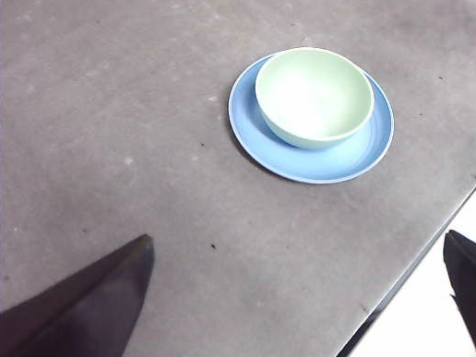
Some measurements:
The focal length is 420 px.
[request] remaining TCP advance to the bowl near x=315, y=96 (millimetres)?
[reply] 420 mm.
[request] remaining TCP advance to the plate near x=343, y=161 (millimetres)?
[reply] 342 mm.
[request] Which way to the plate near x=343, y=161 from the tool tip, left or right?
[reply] Right.
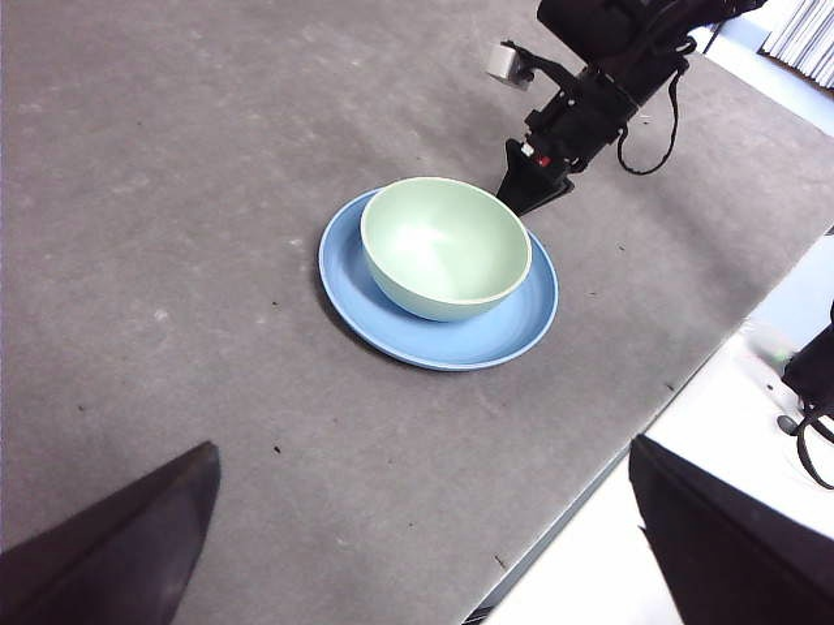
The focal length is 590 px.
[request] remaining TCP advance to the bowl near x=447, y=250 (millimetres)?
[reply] 399 mm.
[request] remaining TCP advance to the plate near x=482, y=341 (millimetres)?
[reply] 326 mm.
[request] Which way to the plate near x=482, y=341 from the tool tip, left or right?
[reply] Right.
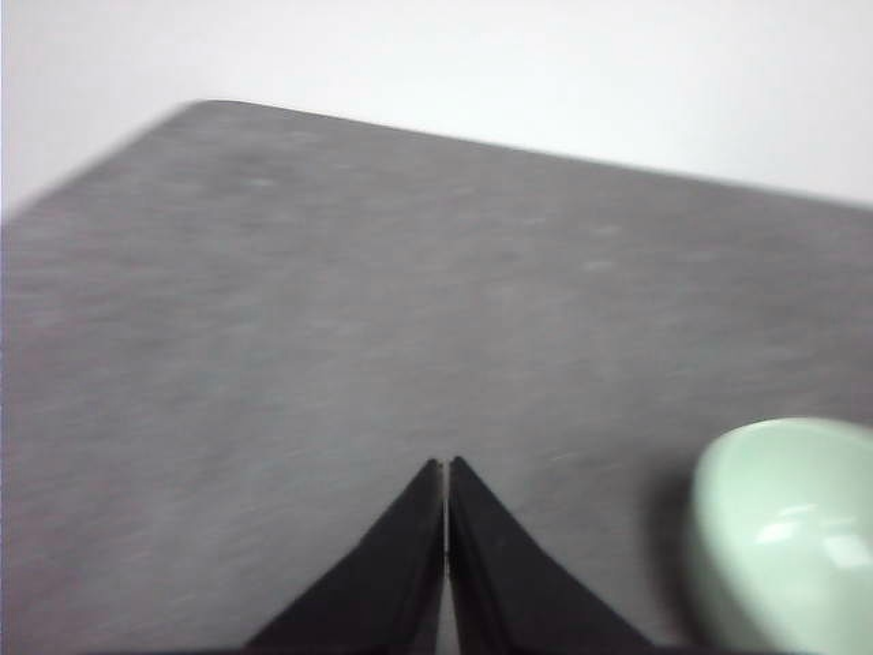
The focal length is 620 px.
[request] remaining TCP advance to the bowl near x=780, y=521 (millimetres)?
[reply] 125 mm.
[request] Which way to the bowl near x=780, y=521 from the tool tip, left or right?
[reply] Right.
